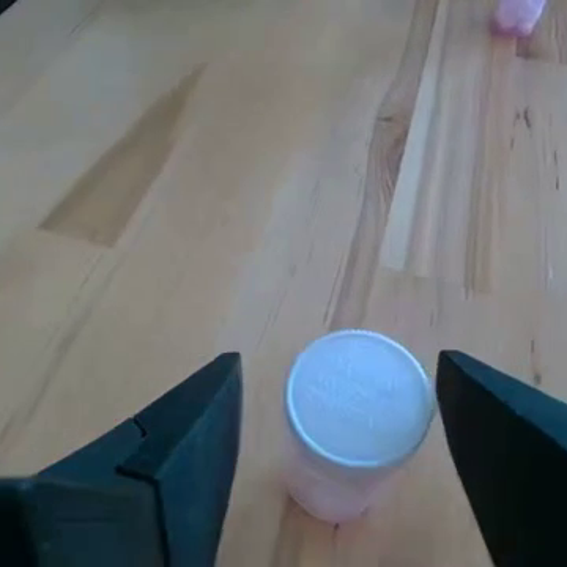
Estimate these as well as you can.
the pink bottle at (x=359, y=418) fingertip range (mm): 19
